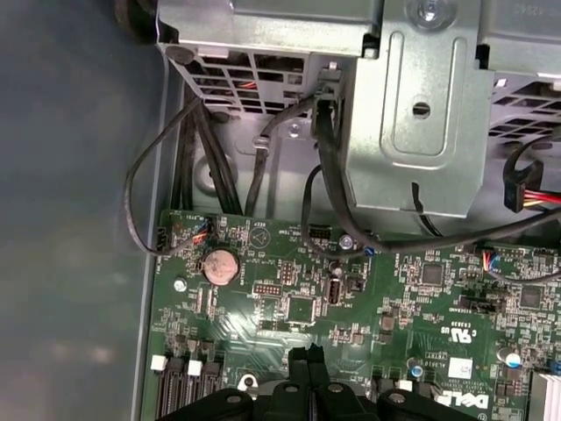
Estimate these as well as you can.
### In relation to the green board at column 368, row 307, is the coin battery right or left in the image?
left

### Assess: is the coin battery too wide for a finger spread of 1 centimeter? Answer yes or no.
yes

